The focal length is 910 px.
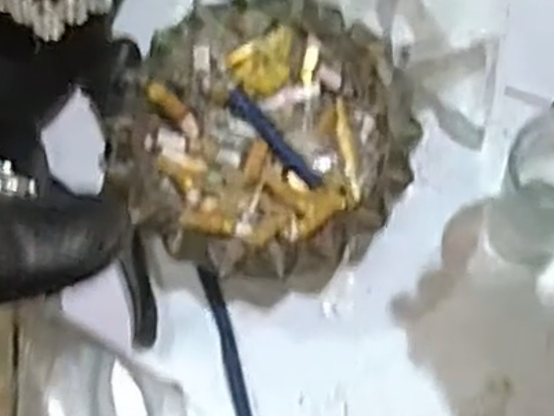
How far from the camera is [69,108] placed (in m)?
0.50

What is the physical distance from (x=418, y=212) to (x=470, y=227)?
0.03 meters

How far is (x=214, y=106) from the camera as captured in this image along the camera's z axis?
1.549 ft

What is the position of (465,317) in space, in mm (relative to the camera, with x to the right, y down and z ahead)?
(93, 54, 445)

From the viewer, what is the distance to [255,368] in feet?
1.46

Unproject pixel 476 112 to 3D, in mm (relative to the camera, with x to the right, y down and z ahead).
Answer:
(102, -49, 462)

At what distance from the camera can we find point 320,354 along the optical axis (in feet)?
1.47

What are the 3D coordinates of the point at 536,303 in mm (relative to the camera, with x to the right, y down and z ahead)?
(129, 47, 442)

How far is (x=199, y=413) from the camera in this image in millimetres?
442

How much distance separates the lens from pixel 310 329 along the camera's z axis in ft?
1.48

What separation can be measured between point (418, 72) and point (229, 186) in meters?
0.12

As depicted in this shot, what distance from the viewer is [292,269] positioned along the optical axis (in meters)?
0.42

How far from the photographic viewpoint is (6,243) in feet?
0.66

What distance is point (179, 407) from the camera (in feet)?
1.46

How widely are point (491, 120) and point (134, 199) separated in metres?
0.18
